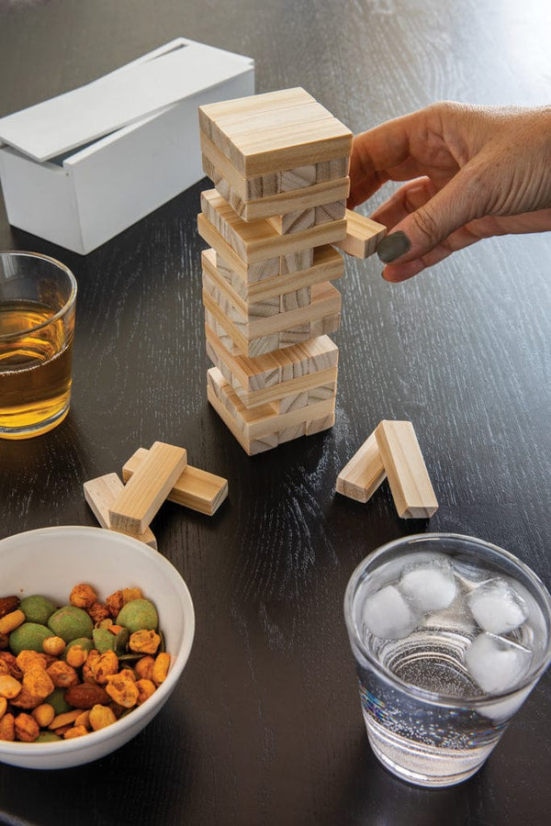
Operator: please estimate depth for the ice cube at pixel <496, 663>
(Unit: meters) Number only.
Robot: 0.509
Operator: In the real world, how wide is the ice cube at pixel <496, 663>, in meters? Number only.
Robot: 0.023
